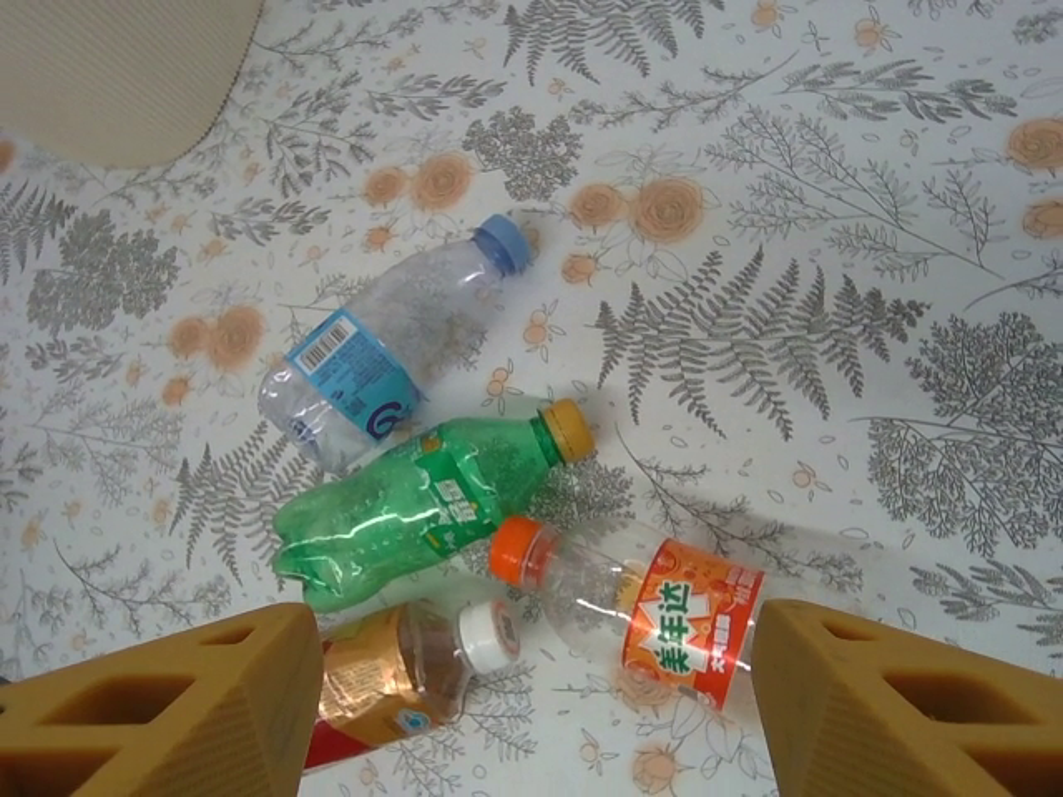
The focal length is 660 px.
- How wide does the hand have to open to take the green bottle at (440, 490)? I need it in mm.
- It measures about 56 millimeters.
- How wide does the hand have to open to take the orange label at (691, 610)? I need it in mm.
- It measures about 41 millimeters.
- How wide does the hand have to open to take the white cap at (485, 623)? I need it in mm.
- It measures about 26 millimeters.
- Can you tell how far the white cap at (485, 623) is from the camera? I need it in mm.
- It's roughly 288 millimeters from the lens.
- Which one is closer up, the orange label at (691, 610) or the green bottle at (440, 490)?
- Should be the orange label.
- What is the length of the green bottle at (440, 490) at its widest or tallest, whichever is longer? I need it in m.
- I'd guess 0.159 meters.
